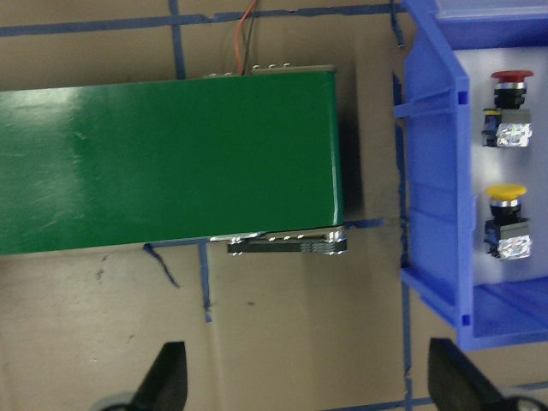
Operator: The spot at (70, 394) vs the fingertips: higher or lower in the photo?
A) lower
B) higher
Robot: A
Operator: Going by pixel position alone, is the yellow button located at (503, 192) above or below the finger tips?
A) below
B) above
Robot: B
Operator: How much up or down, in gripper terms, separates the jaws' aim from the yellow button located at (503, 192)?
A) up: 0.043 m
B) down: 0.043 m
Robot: A
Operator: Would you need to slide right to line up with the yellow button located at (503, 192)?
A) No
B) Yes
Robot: B
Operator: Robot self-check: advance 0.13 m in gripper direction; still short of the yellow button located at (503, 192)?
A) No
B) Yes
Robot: B
